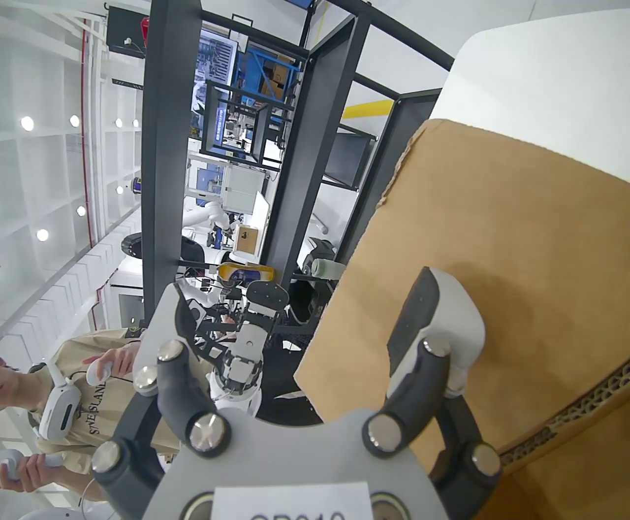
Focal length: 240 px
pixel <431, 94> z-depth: 67.5 cm
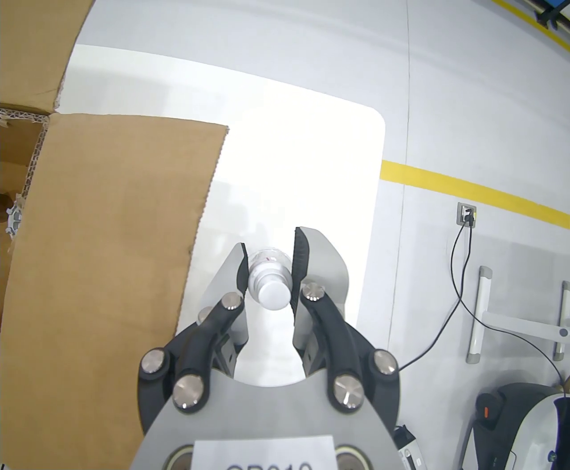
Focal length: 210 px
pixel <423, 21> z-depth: 117.9 cm
